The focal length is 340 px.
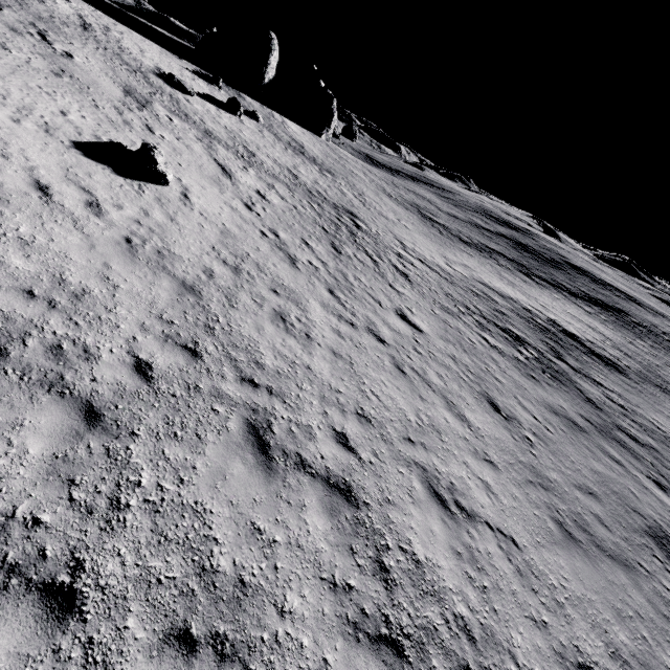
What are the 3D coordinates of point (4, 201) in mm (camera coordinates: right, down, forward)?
(-6932, -2802, 7031)

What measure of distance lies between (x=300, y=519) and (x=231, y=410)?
2.26 meters

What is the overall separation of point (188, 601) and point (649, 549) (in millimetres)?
12308

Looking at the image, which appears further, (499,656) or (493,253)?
(493,253)

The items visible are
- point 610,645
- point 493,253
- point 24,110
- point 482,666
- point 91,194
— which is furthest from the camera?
point 493,253

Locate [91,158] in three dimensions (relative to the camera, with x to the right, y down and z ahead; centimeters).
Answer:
(-748, -542, 1030)

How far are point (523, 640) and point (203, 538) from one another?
5.70m

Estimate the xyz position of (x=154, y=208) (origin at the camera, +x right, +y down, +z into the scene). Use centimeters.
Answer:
(-549, -384, 1019)

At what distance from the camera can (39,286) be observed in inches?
237

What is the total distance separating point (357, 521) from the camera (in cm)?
590

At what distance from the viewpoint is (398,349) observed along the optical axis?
11.8 meters

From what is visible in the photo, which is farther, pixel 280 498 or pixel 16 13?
pixel 16 13

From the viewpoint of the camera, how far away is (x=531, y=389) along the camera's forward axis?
580 inches

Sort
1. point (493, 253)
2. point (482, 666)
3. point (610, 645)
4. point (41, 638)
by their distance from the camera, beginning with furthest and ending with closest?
point (493, 253), point (610, 645), point (482, 666), point (41, 638)

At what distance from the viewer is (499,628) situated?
5668 mm

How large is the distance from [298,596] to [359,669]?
1131 millimetres

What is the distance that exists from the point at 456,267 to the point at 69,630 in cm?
2923

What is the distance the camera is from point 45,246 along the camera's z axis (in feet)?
22.2

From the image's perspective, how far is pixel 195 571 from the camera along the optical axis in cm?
421

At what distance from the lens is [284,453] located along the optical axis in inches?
243

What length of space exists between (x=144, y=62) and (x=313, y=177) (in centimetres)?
1375

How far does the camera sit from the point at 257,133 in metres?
28.8

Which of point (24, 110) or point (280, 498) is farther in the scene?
point (24, 110)
